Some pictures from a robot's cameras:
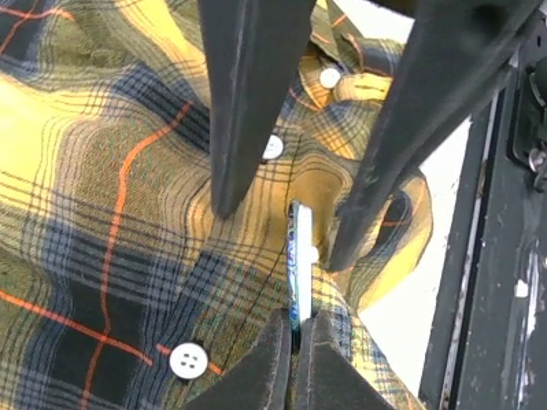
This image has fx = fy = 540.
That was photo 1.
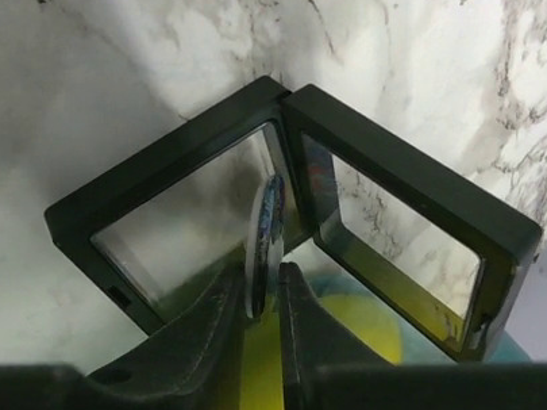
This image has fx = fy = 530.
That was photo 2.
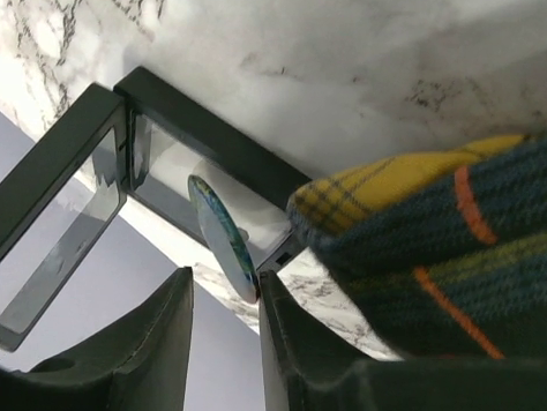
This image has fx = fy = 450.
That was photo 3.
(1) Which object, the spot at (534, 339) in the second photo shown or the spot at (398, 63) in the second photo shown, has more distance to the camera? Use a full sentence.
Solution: Between the spot at (534, 339) in the second photo shown and the spot at (398, 63) in the second photo shown, the more distant from the lens is the spot at (534, 339) in the second photo shown.
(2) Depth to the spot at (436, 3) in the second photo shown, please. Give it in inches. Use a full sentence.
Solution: Measured from the camera, the spot at (436, 3) in the second photo shown is 6.5 in away.
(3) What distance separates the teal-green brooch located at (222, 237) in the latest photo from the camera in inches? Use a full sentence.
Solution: The teal-green brooch located at (222, 237) in the latest photo has a depth from the camera of 5.5 in.
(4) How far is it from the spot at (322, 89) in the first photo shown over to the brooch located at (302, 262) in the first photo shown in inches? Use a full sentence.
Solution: A string stretched from the spot at (322, 89) in the first photo shown to the brooch located at (302, 262) in the first photo shown would measure 8.6 in.
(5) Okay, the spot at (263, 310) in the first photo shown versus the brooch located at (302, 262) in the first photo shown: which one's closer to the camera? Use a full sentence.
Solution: Of the brooch located at (302, 262) in the first photo shown and the spot at (263, 310) in the first photo shown, the one nearer the lens is the brooch located at (302, 262) in the first photo shown.
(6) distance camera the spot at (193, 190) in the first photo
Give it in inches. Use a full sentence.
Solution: The camera sees the spot at (193, 190) in the first photo at a depth of 7.6 in.
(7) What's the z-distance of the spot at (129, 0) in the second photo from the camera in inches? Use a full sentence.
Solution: The spot at (129, 0) in the second photo appears at a camera distance of 4.3 in.
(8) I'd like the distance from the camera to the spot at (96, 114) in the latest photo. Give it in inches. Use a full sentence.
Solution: The spot at (96, 114) in the latest photo appears at a camera distance of 4.6 in.
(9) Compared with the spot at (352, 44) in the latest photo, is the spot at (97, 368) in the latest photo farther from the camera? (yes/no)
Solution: No
